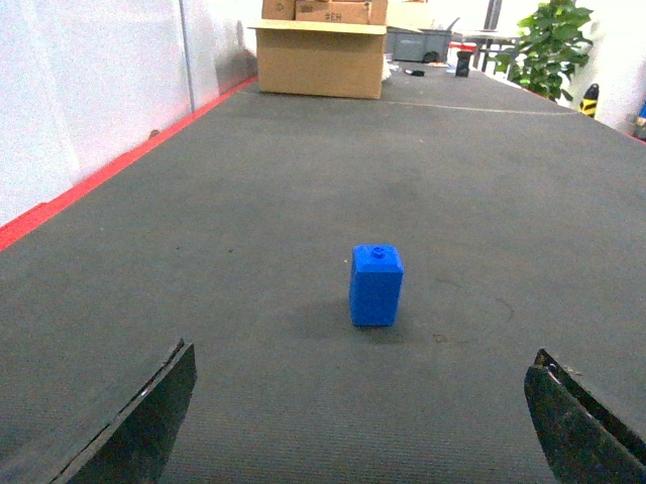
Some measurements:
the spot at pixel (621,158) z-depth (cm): 101
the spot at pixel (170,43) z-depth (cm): 107
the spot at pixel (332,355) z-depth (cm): 39
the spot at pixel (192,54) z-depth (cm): 122
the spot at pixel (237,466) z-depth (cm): 30
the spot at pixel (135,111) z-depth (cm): 92
